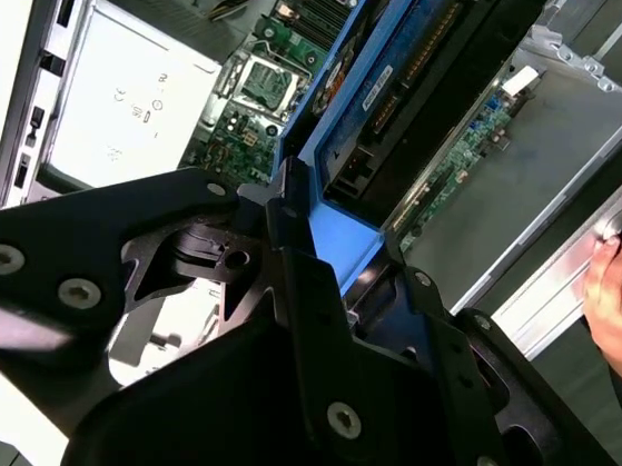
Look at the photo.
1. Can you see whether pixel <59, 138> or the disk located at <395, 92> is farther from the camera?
Pixel <59, 138>, by depth.
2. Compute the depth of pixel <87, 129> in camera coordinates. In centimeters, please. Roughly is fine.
28cm or so.
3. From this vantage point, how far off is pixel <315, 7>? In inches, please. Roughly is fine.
Approximately 14in.
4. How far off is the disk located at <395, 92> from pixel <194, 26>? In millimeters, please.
Best guess: 235mm.
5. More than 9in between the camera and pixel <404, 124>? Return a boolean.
false
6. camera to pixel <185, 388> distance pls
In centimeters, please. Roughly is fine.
Pixel <185, 388> sits about 6cm away.
